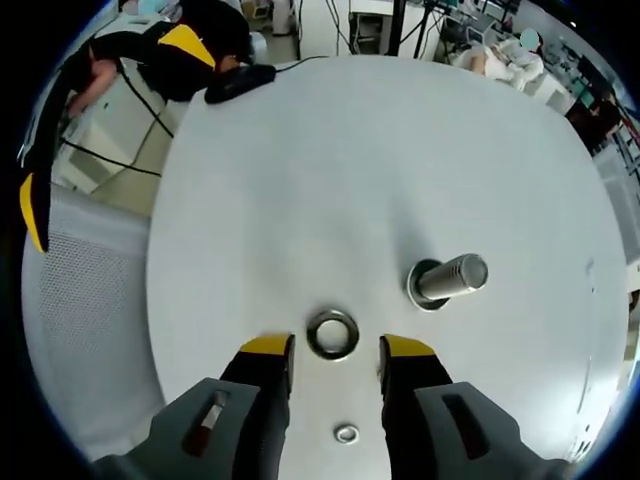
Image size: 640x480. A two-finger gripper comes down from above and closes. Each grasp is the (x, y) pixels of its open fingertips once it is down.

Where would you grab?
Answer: [[433, 247], [450, 315]]

